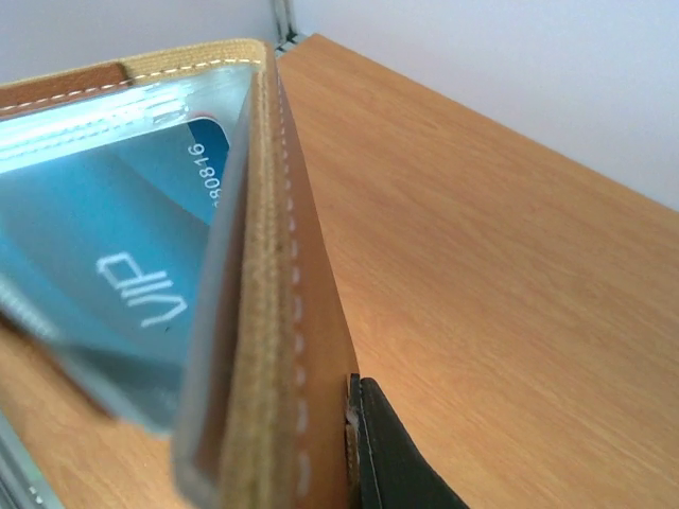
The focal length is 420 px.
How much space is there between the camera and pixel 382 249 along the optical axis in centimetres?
51.7

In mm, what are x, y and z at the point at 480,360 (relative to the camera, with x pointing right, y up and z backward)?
(153, -115, -442)

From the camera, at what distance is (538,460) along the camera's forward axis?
391 millimetres

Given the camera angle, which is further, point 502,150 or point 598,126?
point 502,150

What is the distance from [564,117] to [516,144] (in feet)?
0.231

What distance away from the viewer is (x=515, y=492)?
0.379 metres

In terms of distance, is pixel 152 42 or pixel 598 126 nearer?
pixel 598 126

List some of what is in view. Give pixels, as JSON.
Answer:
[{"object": "blue card", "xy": [117, 265]}]

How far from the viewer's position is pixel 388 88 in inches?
26.32

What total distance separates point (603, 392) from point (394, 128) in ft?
1.400

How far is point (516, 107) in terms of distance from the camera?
0.584 metres

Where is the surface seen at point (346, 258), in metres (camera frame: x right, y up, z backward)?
(0.012, -0.008, -0.513)

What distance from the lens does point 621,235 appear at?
1.678 ft

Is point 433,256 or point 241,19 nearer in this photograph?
point 433,256

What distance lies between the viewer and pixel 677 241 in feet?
1.655

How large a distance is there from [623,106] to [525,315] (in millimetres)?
276

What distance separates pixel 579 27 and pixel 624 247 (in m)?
0.262

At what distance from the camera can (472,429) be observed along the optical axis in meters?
0.408
